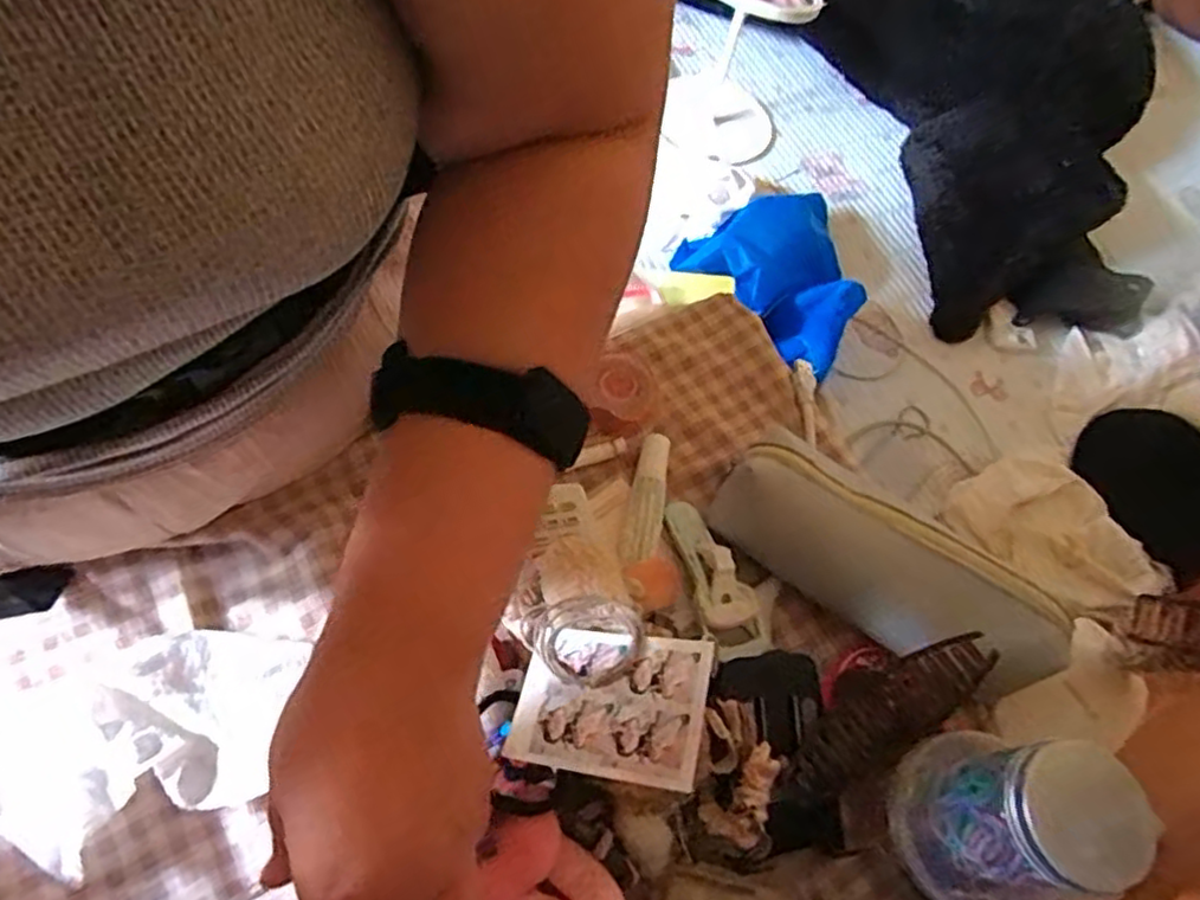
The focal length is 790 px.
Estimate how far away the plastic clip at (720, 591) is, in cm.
45.1
